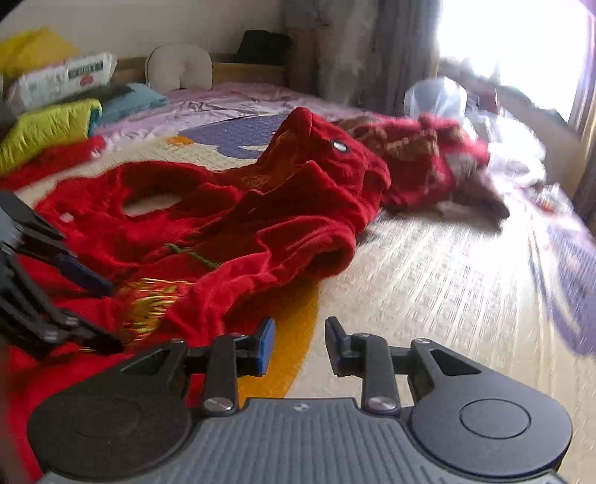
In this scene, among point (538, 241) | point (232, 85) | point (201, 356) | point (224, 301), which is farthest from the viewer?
point (232, 85)

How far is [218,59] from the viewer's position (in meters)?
1.30

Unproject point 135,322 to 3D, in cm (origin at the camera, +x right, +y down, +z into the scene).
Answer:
(-10.9, 4.3, 15.7)

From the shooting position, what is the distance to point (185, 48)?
100.3 centimetres

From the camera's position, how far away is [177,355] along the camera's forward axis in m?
0.08

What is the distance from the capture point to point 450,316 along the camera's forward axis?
23.7 cm

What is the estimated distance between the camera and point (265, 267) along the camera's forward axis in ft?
0.61

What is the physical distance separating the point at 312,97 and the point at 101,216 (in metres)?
1.41

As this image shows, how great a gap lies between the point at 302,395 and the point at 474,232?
371 millimetres

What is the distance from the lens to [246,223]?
248 mm

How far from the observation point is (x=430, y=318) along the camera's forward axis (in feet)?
0.77

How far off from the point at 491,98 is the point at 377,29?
0.81 metres

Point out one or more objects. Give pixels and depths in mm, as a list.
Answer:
- jacket [238, 223]: 250 mm

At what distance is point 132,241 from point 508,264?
474 mm

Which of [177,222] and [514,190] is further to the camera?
[514,190]

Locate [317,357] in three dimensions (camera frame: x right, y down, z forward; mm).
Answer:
(12, 74, 194)

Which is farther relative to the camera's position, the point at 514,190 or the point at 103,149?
the point at 514,190

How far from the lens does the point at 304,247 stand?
0.638 feet
